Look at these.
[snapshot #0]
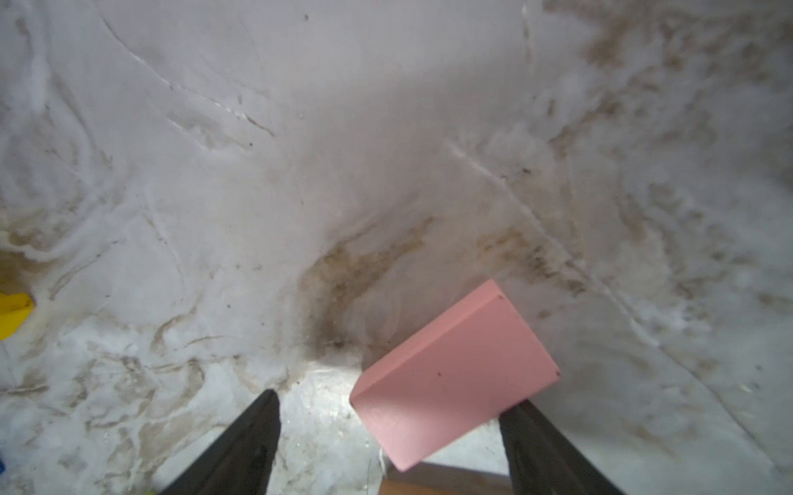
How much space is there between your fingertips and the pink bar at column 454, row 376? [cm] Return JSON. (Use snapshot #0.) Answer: {"answer_cm": 2.6}
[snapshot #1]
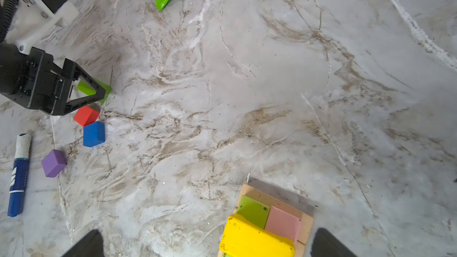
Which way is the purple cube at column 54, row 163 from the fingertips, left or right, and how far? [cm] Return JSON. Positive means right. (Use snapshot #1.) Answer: {"right_cm": -24.1}
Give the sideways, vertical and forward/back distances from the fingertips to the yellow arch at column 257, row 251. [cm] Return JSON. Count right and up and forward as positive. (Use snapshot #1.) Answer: {"right_cm": 4.1, "up_cm": -8.5, "forward_cm": 5.0}
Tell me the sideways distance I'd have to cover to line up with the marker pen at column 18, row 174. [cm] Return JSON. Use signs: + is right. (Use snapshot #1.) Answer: {"right_cm": -31.5}
